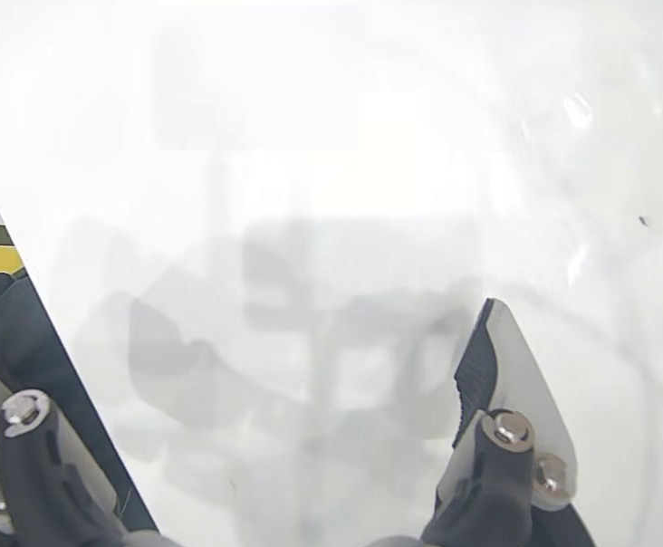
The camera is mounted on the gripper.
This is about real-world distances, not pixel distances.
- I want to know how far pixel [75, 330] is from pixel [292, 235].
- 84 millimetres
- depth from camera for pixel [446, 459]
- 138 millimetres
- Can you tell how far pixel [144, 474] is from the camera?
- 143 millimetres
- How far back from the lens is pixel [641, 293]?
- 133 millimetres
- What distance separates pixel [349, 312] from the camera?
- 137 millimetres
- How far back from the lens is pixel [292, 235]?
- 137 millimetres
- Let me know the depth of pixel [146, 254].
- 139 millimetres
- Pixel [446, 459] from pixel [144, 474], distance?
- 103 millimetres
